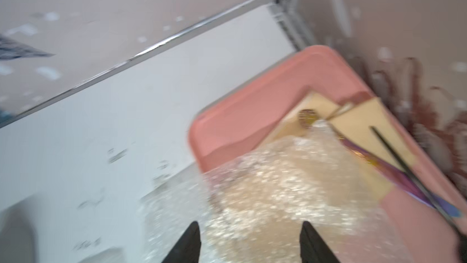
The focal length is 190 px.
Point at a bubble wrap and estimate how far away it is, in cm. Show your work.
Position in the image: (293, 182)
Opposite edges: (146, 207), (379, 207)
Apparent span = 379 - 146 = 233 px
Physical span ~ 32.1 cm
Depth = focal length * physical span / apparent span = 190 * 32.1 / 233 = 26.2 cm
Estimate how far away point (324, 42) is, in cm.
37.3
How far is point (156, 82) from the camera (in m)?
0.333
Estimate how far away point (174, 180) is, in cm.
28.2
